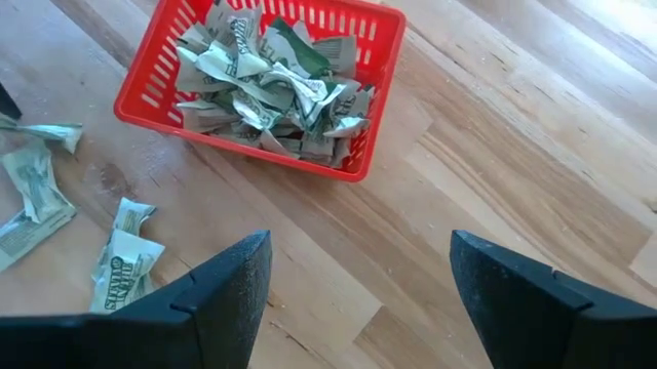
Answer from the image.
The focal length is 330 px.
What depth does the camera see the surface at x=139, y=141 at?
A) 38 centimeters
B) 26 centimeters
B) 26 centimeters
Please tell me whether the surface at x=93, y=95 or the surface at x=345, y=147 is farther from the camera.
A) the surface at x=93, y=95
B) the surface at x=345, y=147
A) the surface at x=93, y=95
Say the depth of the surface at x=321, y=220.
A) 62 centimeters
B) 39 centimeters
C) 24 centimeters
C) 24 centimeters
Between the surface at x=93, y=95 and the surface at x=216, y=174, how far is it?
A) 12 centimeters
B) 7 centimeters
A) 12 centimeters
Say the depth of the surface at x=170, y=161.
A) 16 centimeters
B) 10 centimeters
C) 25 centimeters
C) 25 centimeters
